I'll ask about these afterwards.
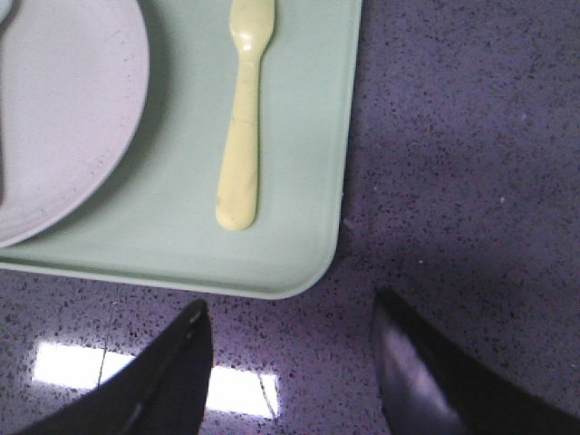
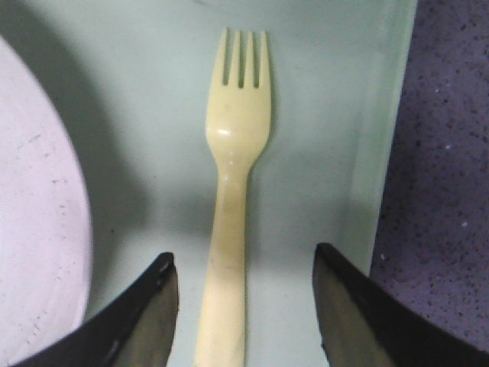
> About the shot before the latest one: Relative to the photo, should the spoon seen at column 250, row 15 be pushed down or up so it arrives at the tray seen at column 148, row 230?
down
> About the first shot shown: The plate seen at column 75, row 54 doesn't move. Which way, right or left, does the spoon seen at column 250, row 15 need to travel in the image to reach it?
left
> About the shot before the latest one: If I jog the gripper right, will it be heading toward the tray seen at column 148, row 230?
nope
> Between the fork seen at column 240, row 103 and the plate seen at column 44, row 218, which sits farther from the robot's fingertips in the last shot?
plate
